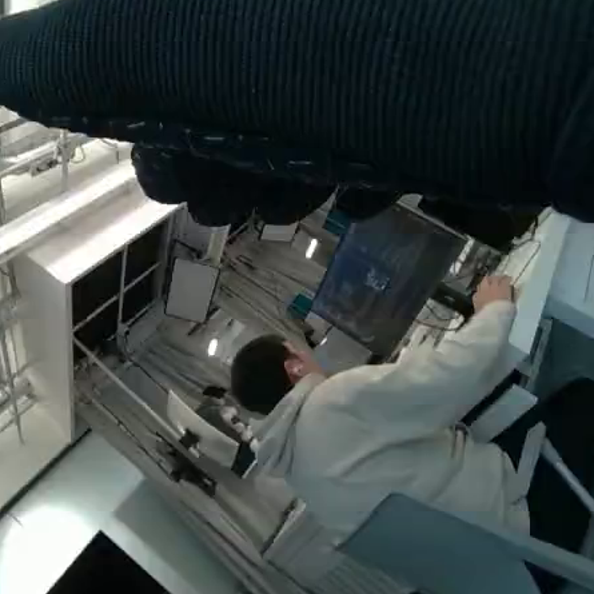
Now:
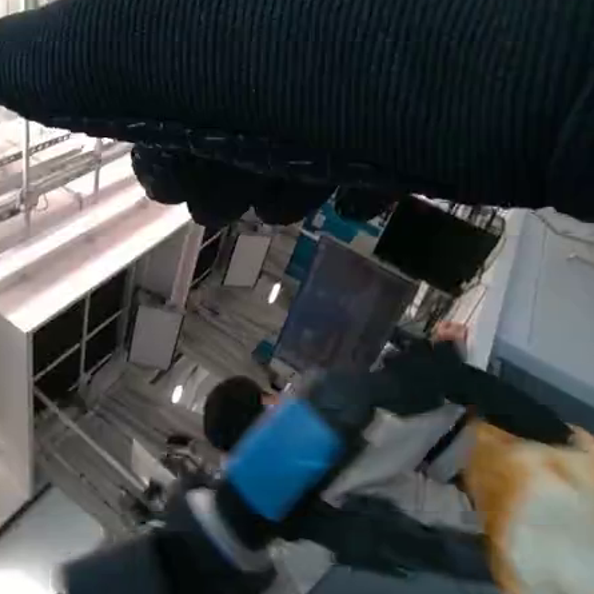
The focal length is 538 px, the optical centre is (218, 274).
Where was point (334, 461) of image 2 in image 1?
moved
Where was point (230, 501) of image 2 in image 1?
moved
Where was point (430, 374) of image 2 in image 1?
moved
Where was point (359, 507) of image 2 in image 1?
moved
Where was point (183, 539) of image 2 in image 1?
moved
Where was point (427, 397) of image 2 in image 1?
moved
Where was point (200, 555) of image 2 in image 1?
moved
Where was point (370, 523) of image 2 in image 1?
moved
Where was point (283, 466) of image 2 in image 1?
moved
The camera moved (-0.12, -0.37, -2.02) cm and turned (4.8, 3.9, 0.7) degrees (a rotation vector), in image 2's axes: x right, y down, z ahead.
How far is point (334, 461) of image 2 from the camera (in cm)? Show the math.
Same point in image 1: it moved, so can't triangulate
Depth ≈ 19.1 cm
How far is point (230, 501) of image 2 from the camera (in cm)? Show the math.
Same point in image 1: it moved, so can't triangulate
Depth ≈ 21.0 cm
